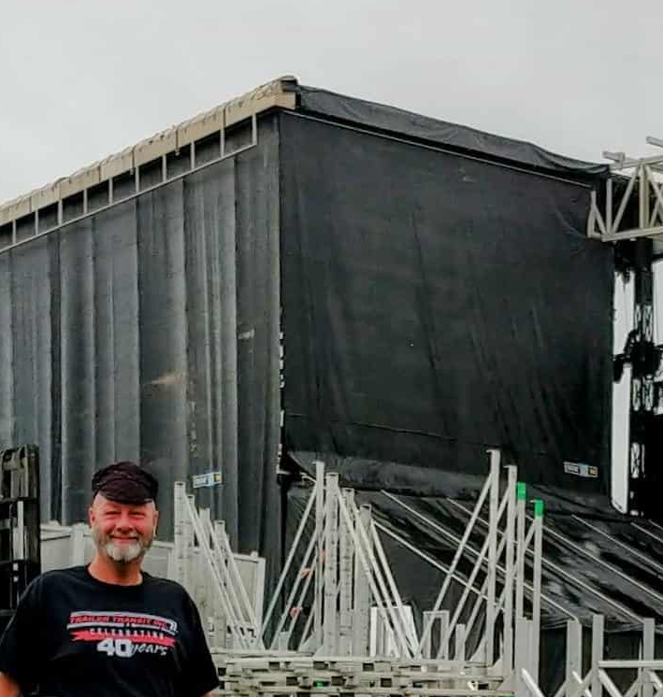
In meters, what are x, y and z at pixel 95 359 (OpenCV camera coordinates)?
(-4.23, 0.19, 37.96)

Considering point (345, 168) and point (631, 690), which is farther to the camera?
point (345, 168)

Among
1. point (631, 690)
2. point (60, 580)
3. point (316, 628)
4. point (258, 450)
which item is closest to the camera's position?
point (60, 580)

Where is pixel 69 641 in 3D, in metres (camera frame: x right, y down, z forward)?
(-0.71, 0.79, 5.70)

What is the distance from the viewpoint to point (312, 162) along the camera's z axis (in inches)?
1349

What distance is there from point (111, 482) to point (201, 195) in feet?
98.7

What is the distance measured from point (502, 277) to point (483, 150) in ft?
7.27

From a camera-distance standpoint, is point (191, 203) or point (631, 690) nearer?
point (631, 690)

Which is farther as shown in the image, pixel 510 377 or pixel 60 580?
pixel 510 377

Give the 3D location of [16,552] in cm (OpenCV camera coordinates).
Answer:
(-286, 185, 1908)

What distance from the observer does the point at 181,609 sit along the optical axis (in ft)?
19.4

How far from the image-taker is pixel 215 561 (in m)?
22.6

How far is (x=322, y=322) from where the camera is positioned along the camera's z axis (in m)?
33.9

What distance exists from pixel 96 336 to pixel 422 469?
6.91m

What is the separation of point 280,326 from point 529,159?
21.8 ft

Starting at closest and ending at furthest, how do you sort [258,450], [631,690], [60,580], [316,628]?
[60,580], [631,690], [316,628], [258,450]

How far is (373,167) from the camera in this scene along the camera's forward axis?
35.1 m

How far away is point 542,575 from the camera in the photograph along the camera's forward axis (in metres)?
31.4

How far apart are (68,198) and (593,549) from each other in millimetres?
12051

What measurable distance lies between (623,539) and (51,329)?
11.4m

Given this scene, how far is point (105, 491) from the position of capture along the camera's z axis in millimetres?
5841

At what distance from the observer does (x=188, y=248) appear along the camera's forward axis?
3585 centimetres

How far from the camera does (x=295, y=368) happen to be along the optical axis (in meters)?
33.4
